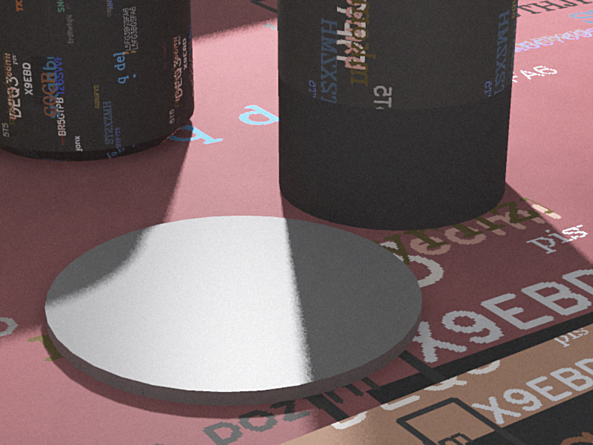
The camera depth at the coaster at [233, 310] is 14.2 inches.
The camera is separated from the point at [93, 425] by 12.5 inches.
The image puts the point at [175, 340] at a depth of 13.6 inches.
